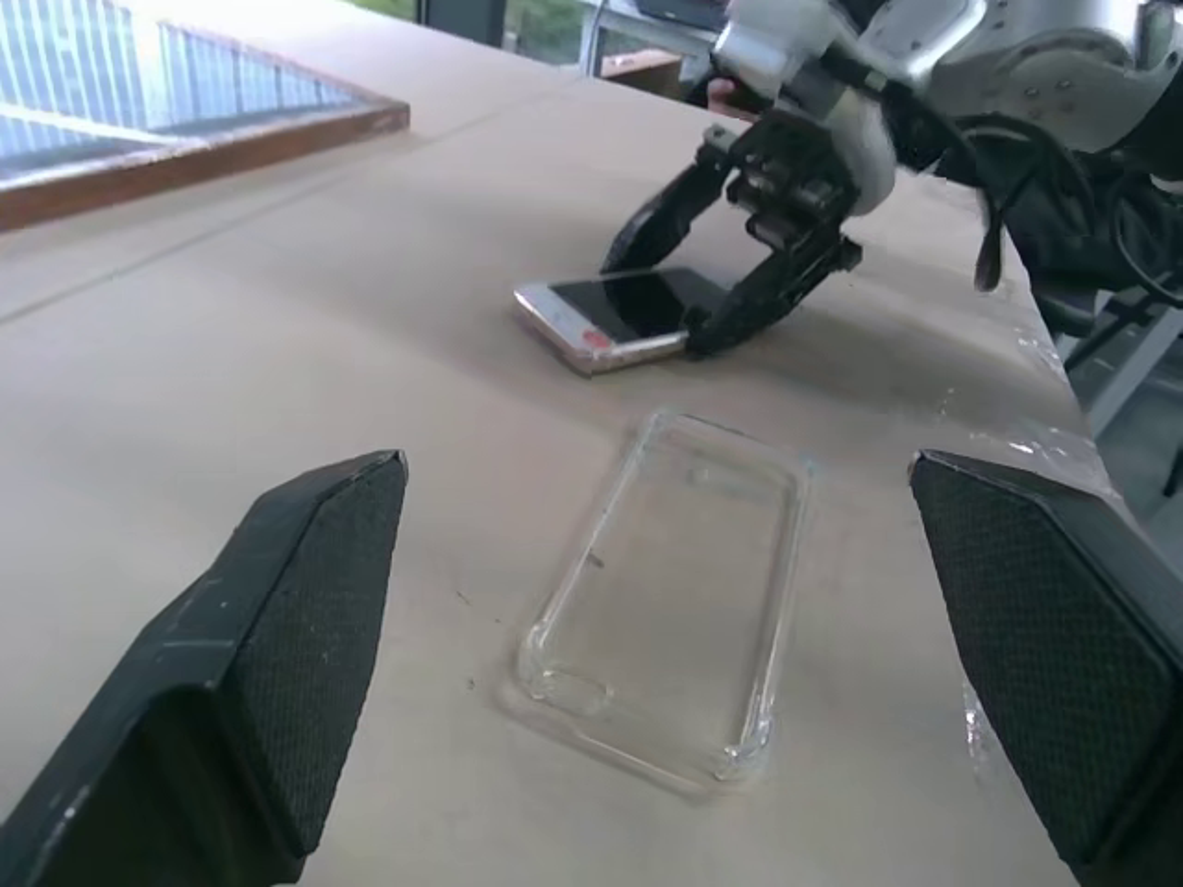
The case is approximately 56mm in width.
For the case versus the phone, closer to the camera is the case.
